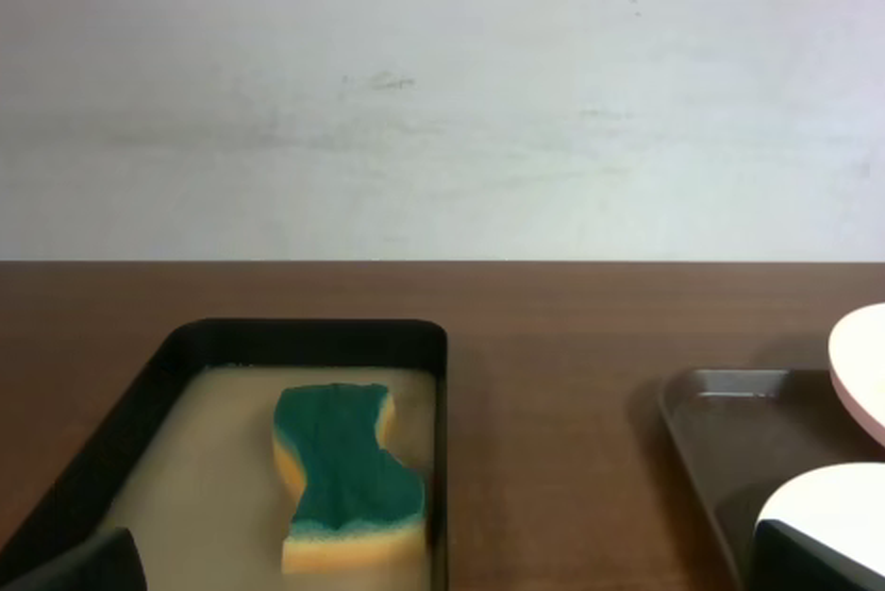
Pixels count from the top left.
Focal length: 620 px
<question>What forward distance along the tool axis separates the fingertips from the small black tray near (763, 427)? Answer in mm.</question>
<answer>258 mm</answer>
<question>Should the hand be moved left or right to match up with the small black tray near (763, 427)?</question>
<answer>Right</answer>
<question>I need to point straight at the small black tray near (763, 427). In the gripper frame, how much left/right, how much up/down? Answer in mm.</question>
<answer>Right 202 mm, then down 151 mm</answer>
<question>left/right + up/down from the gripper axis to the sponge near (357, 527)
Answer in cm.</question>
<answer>Left 4.2 cm, then down 12.7 cm</answer>
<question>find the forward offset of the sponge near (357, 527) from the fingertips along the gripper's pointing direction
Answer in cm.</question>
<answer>14.2 cm</answer>
